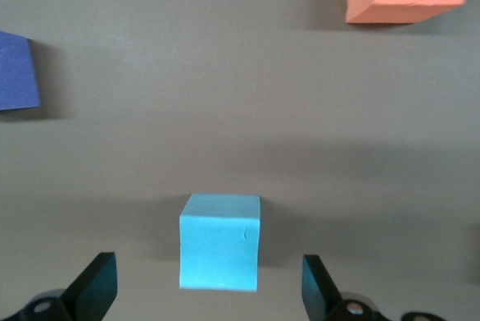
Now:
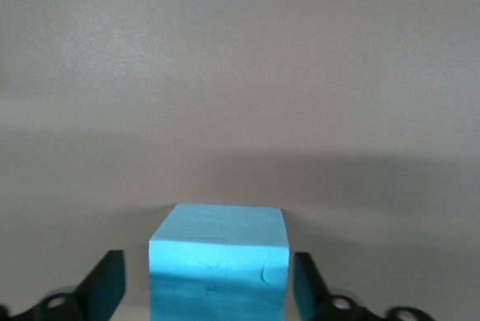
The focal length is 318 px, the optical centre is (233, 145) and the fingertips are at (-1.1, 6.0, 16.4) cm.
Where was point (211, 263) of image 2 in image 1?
[215, 229]
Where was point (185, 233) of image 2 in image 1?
[199, 211]
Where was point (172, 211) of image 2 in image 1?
[189, 198]
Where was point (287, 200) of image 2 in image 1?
[265, 189]
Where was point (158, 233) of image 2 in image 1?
[184, 212]
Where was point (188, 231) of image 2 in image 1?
[201, 211]
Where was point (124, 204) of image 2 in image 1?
[155, 194]
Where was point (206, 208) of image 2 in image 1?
[211, 197]
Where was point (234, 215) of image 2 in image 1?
[228, 201]
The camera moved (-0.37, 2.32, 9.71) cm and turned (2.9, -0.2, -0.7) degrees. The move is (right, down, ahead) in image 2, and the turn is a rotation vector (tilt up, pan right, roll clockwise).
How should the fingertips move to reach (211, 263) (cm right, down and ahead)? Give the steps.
Match in image 1: (215, 229)
Lens distortion: small
Corrected for the turn = (215, 229) rotated by (-2.9, 0.2, 0.7) degrees = (215, 246)
Parallax in y = 246 - 263 = -17 px
Pixels from centre = 246 - 145 = 101 px
Depth = (focal length * move down - pixels from centre * move ahead) / parallax = (318 * 2.32 - 101 * 9.71) / (-17) = (737.76 - 980.71) / (-17) = -242.95 / (-17) = 14.3 cm
Right of the camera = (x - centre x) * depth / focal length = (211 - 233) * 14.3 / 318 = -1.0 cm
Down from the camera = (y - centre y) * depth / focal length = (263 - 145) * 14.3 / 318 = 5.3 cm
Offset = (right, down, depth) - fingertips = (-1.0, 5.3, 14.3) - (-1.1, 6.0, 16.4) = (0.1, -0.7, -2.1) cm
If I closed now, would that point be between the fingertips? yes
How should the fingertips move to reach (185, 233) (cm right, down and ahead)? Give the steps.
Match in image 1: (199, 211)
Lens distortion: small
Corrected for the turn = (199, 211) rotated by (-2.9, 0.2, 0.7) degrees = (199, 228)
Parallax in x = 199 - 185 = 14 px
Pixels from centre = 199 - 233 = -34 px
Depth = (focal length * move right - pixels from centre * move ahead) / parallax = (318 * (-0.37) - (-34) * 9.71) / 14 = (-117.66 - (-330.14)) / 14 = 212.48 / 14 = 15.2 cm
Right of the camera = (x - centre x) * depth / focal length = (185 - 233) * 15.2 / 318 = -2.3 cm
Down from the camera = (y - centre y) * depth / focal length = (233 - 145) * 15.2 / 318 = 4.2 cm
Offset = (right, down, depth) - fingertips = (-2.3, 4.2, 15.2) - (-1.1, 6.0, 16.4) = (-1.2, -1.8, -1.2) cm
If I closed now, would that point be between the fingertips? no
